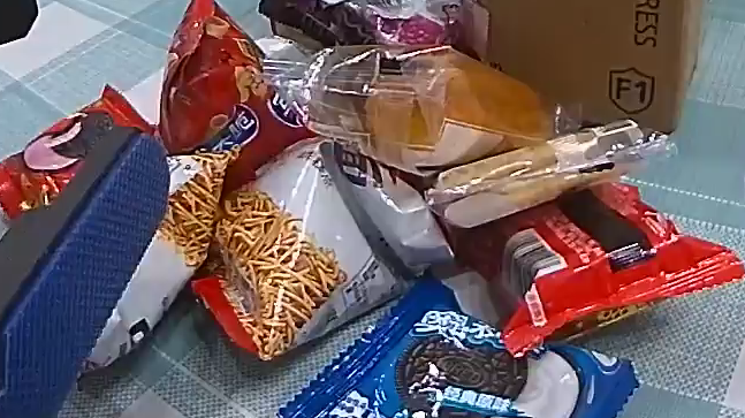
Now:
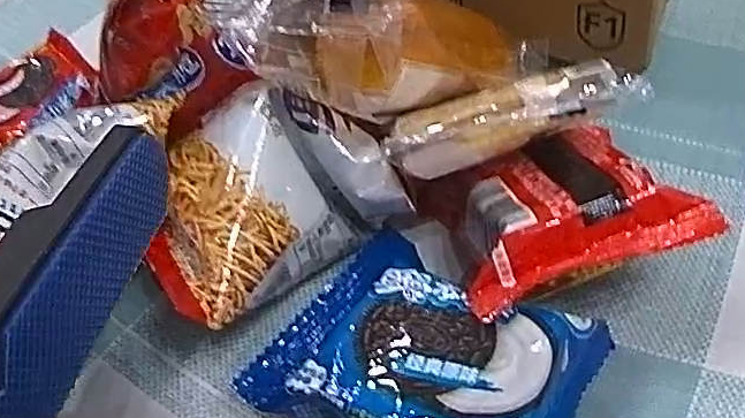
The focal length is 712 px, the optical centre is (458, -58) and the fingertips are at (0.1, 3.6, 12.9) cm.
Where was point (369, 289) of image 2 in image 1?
[410, 329]
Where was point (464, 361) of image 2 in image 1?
[497, 393]
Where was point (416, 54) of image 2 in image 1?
[458, 114]
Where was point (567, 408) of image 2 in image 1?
out of view
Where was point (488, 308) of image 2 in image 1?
[521, 344]
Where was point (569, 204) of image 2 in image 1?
[597, 251]
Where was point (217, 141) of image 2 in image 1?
[271, 191]
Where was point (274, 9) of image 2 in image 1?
[327, 71]
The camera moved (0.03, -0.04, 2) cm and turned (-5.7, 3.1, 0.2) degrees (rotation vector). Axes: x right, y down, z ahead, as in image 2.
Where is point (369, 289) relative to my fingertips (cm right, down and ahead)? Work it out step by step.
Match in image 1: (410, 329)
Lens distortion: too large to triangulate
Estimated depth ≈ 18.6 cm
Right of the camera ≈ -2.6 cm
Down from the camera ≈ 10.0 cm
Offset = (right, down, depth) - fingertips = (-2.6, 10.0, 18.6) - (0.1, 3.6, 12.9) = (-2.7, 6.4, 5.7) cm
Would the fingertips close on that exact spot? no
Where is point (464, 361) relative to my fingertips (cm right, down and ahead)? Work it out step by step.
Match in image 1: (497, 393)
Lens distortion: too large to triangulate
Estimated depth ≈ 16.0 cm
Right of the camera ≈ 0.1 cm
Down from the camera ≈ 10.8 cm
Offset = (right, down, depth) - fingertips = (0.1, 10.8, 16.0) - (0.1, 3.6, 12.9) = (0.0, 7.2, 3.1) cm
Would the fingertips close on that exact spot? no
